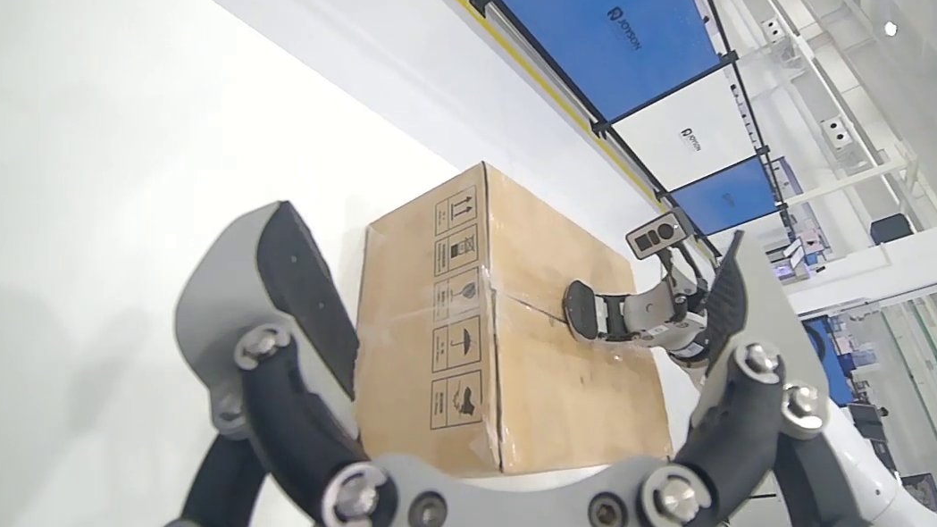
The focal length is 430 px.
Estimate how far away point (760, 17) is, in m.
5.564
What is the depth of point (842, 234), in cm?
542.8
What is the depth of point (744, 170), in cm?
409.1
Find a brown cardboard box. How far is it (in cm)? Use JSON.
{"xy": [474, 378], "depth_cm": 28.9}
